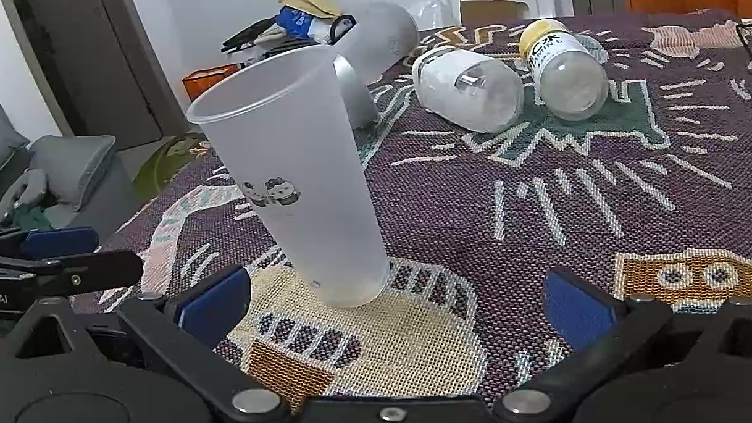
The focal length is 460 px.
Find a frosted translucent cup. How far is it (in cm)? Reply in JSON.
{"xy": [275, 120], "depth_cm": 20.7}
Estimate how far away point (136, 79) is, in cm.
257.1
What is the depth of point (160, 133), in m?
2.782
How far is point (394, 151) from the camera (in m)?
0.429
